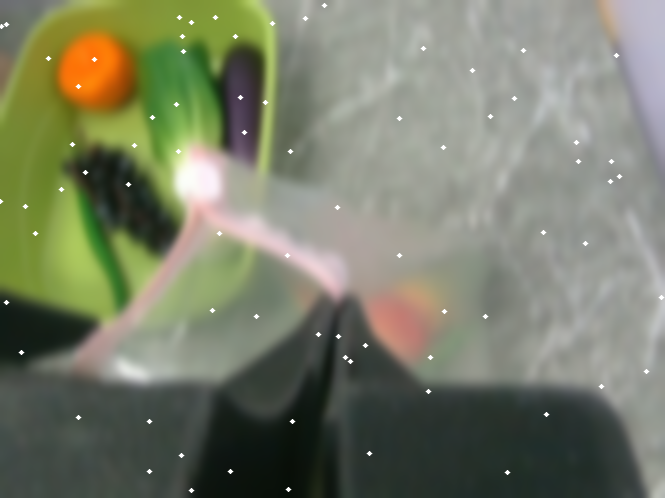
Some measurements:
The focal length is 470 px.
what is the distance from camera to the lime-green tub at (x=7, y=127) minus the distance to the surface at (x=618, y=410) 0.086 m
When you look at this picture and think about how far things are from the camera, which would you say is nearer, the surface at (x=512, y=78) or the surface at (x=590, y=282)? The surface at (x=590, y=282)
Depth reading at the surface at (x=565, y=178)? 0.477 m
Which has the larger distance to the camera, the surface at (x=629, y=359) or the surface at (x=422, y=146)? The surface at (x=422, y=146)
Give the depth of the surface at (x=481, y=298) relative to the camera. 0.450 m
